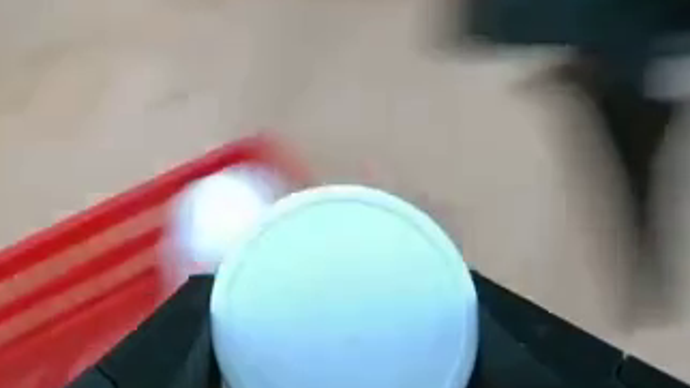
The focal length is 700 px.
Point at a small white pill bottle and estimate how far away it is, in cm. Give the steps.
Location: (346, 316)
Endpoints: (211, 323), (478, 323)
Size in pixels = 478 - 211 = 267 px
Actual size ≈ 3.5 cm
Distance = focal length * actual size / size in pixels = 700 * 3.5 / 267 = 9.2 cm
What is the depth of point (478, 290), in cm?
9.6
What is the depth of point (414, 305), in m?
0.091
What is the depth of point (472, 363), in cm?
9.0
